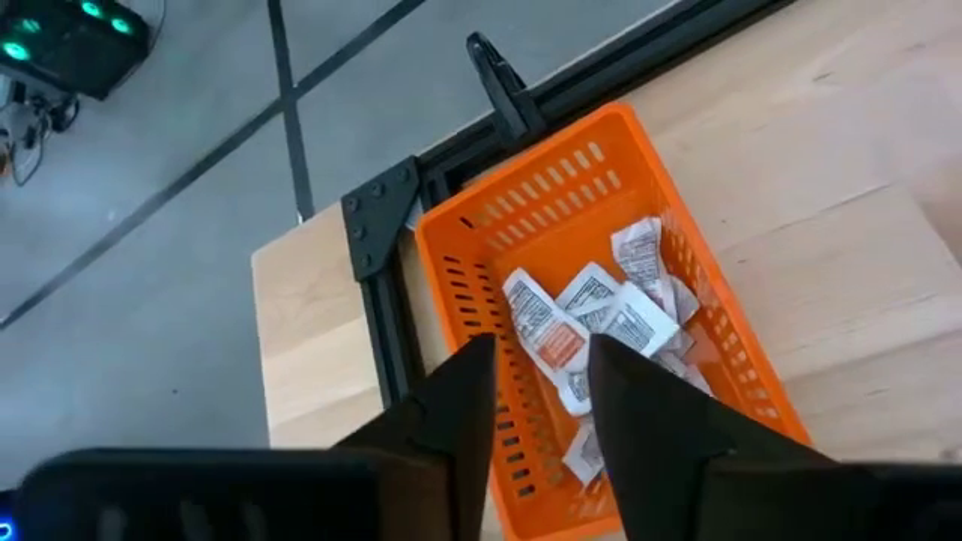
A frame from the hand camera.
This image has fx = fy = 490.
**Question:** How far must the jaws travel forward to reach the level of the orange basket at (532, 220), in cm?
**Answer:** 15.1 centimetres.

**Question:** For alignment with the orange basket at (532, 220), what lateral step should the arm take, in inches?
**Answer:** Right: 0.5 inches.

